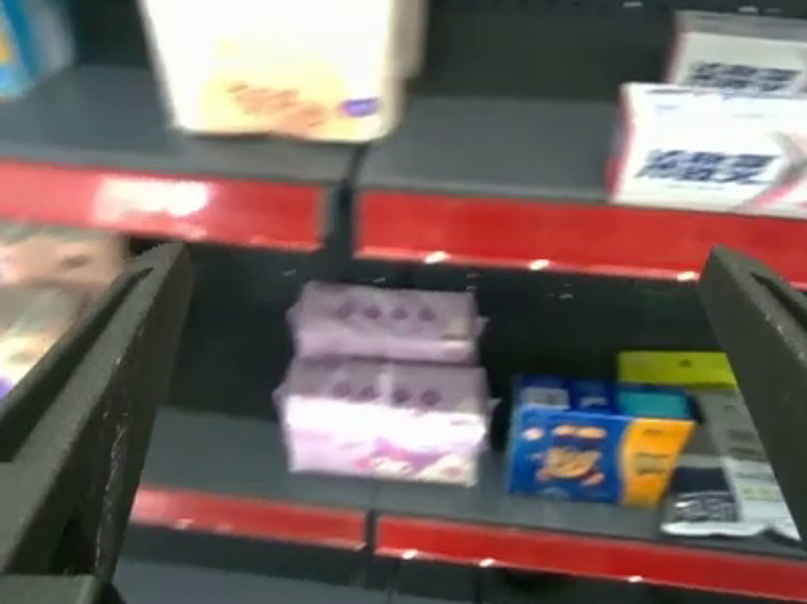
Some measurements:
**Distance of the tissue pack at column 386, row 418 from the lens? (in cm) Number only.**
65.0

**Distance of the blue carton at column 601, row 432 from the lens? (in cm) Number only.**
61.5

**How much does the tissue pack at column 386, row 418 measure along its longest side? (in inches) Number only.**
7.9

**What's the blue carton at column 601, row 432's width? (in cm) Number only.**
16.4

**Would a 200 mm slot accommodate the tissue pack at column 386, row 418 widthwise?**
yep

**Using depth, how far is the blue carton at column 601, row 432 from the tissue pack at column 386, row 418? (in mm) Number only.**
204

